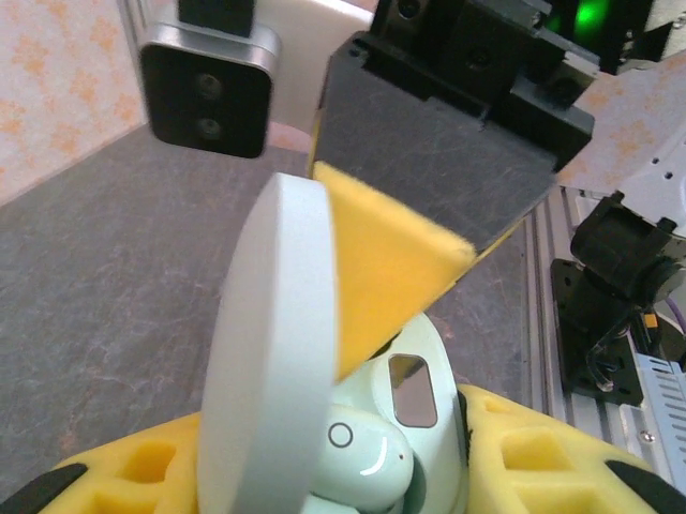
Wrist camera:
<question>In this image, which is closer: the surface at (142, 210) or the surface at (268, 33)?</question>
<answer>The surface at (268, 33)</answer>
<question>Please report the distance between the lens and the surface at (155, 359). Measure in cm.</question>
<answer>40 centimeters</answer>
<question>The surface at (40, 343) is further than the surface at (213, 138) by how much? Measure in cm.</question>
<answer>26 centimeters</answer>
<question>From where this photo was taken, how far away is the surface at (612, 283)? Measure in cm.</question>
<answer>38 centimeters</answer>
